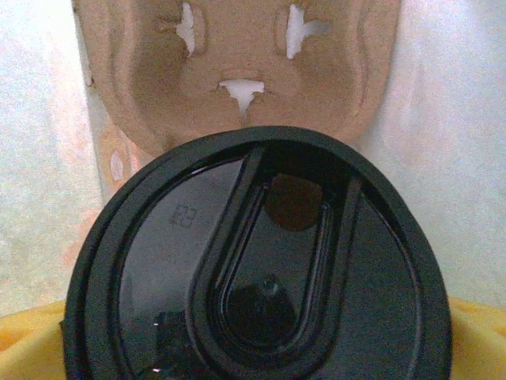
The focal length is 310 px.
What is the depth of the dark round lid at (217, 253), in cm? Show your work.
Real size ≈ 8.7 cm
Endpoints: (81, 253), (432, 253)
Size in pixels = 432 - 81 = 351 px
Depth = focal length × real size / size in pixels = 310 × 8.7 / 351 = 7.7 cm
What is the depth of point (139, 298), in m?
0.07
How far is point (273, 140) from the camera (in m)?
0.08
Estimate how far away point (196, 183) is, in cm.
8.3
